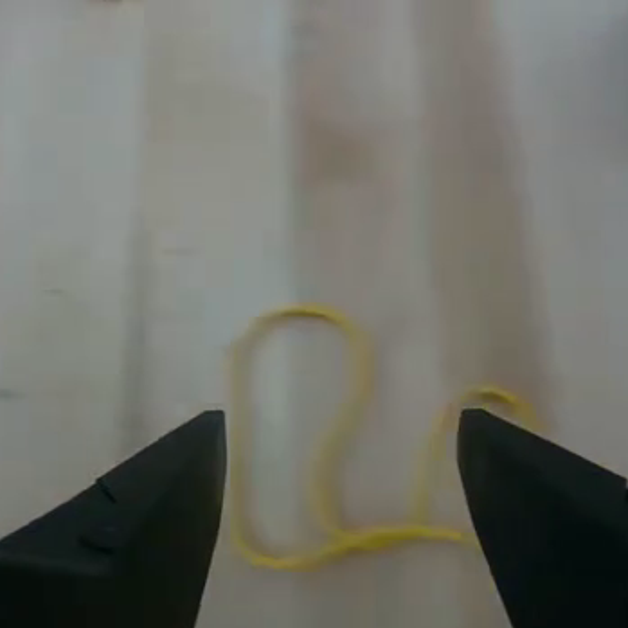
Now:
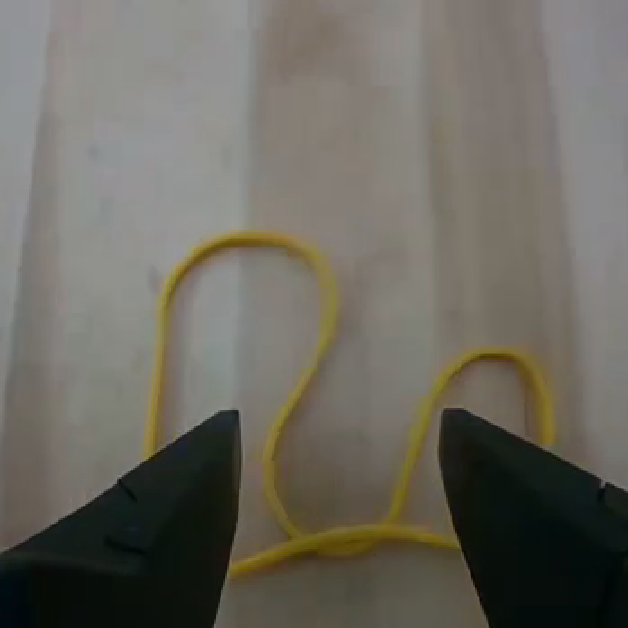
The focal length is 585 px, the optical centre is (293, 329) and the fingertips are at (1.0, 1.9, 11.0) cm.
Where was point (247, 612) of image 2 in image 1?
[306, 596]
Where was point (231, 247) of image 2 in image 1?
[283, 319]
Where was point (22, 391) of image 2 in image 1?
[130, 437]
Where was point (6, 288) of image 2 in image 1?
[113, 357]
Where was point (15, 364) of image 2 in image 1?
[124, 416]
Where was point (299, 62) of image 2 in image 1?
[328, 172]
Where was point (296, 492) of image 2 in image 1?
[342, 504]
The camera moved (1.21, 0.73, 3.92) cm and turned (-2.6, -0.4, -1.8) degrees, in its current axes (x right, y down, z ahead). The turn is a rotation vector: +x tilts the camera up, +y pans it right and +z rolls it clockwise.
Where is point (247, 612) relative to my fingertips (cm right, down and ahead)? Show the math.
Match in image 1: (306, 596)
Lens distortion: small
Corrected for the turn = (306, 596) rotated by (2.6, 0.4, 1.8) degrees = (302, 565)
Disparity in x = 302 - 247 = 55 px
Pixels from centre = 302 - 293 = 9 px
Depth = (focal length · move right - pixels from centre · move ahead) / disparity = (585 · 1.21 - 9 · 3.92) / 55 = (707.85 - 35.28) / 55 = 672.57 / 55 = 12.2 cm
Right of the camera = (x - centre x) · depth / focal length = (247 - 293) · 12.2 / 585 = -1.0 cm
Down from the camera = (y - centre y) · depth / focal length = (612 - 329) · 12.2 / 585 = 5.9 cm
Offset = (right, down, depth) - fingertips = (-1.0, 5.9, 12.2) - (1.0, 1.9, 11.0) = (-2.0, 4.0, 1.2) cm
Between the fingers? no
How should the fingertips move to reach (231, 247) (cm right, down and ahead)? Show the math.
Match in image 1: (283, 319)
Lens distortion: small
Corrected for the turn = (283, 319) rotated by (2.6, 0.4, 1.8) degrees = (288, 292)
Disparity in x = 288 - 231 = 57 px
Pixels from centre = 288 - 293 = -5 px
Depth = (focal length · move right - pixels from centre · move ahead) / disparity = (585 · 1.21 - (-5) · 3.92) / 57 = (707.85 - (-19.6)) / 57 = 727.45 / 57 = 12.8 cm
Right of the camera = (x - centre x) · depth / focal length = (231 - 293) · 12.8 / 585 = -1.4 cm
Down from the camera = (y - centre y) · depth / focal length = (247 - 329) · 12.8 / 585 = -1.8 cm
Offset = (right, down, depth) - fingertips = (-1.4, -1.8, 12.8) - (1.0, 1.9, 11.0) = (-2.4, -3.7, 1.8) cm
Between the fingers? no
